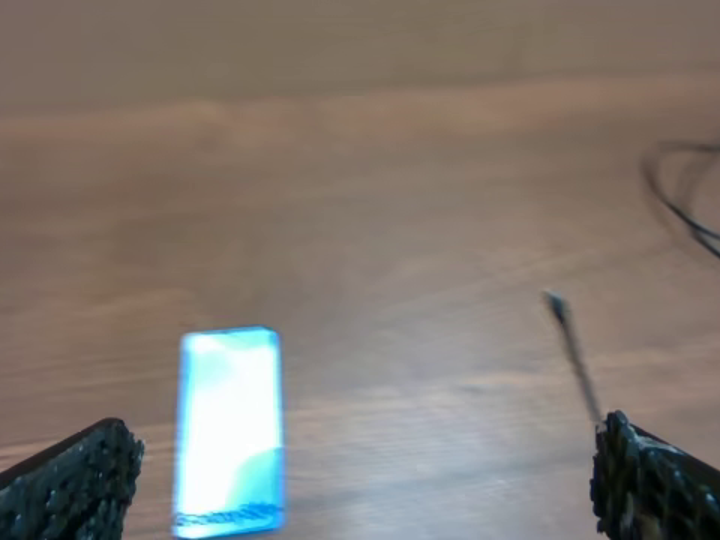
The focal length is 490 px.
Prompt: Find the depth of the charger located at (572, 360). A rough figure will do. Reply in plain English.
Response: It's roughly 17 in from the lens.

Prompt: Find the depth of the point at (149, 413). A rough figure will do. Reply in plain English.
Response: It's roughly 15 in from the lens.

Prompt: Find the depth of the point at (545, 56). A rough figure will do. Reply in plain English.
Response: It's roughly 23 in from the lens.

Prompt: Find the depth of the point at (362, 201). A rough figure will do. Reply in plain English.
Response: It's roughly 20 in from the lens.

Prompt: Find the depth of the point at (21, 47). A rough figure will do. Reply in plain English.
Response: It's roughly 20 in from the lens.

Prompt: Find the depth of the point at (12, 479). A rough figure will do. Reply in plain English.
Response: It's roughly 3 in from the lens.

